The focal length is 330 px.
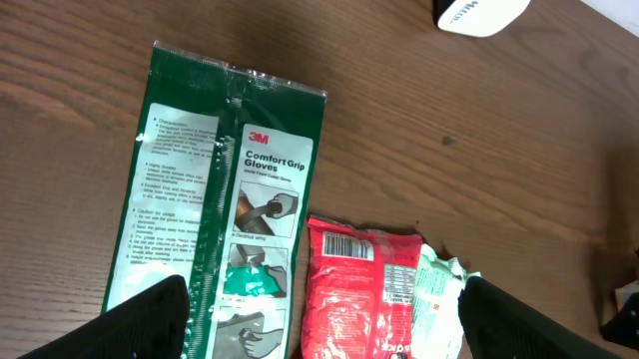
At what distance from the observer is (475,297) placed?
0.281 feet

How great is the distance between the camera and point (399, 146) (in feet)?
1.078

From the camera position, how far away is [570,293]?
1.326 ft

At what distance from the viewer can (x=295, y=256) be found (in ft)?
0.889

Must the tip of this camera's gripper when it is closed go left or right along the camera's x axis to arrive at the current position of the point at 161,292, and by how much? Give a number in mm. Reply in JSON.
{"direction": "left", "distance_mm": 40}

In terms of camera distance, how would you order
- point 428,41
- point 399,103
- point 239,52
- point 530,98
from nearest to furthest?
point 239,52
point 399,103
point 428,41
point 530,98

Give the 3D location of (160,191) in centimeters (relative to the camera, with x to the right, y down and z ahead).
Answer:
(-11.7, 0.8, 23.3)

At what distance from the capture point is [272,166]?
26.3 cm

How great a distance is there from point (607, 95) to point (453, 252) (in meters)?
0.372

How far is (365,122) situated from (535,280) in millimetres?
284

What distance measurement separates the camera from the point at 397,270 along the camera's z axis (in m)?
0.274

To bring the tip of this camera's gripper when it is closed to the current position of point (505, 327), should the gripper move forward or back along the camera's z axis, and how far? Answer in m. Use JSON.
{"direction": "back", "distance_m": 0.024}

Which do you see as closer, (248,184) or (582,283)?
(248,184)

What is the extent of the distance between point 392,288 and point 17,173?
0.930ft

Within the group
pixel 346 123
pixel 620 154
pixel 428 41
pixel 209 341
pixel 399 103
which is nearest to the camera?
pixel 209 341

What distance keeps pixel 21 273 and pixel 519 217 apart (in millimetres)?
465

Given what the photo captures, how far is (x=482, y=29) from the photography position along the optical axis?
366 millimetres

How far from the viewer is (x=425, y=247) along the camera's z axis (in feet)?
1.013

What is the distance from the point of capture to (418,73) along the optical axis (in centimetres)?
34.6

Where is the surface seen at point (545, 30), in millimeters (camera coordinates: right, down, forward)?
(303, -204, 435)

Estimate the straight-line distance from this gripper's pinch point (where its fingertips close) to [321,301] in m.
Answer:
0.172

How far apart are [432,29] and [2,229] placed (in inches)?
16.38

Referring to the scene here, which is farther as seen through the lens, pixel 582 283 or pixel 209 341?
pixel 582 283

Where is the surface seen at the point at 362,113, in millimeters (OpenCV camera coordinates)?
(40, -66, 316)

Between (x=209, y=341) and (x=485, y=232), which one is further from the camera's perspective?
(x=485, y=232)

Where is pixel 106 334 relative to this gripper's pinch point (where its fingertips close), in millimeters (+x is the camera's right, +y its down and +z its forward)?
(-41, -4, -33)

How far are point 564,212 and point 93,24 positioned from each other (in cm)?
53.7
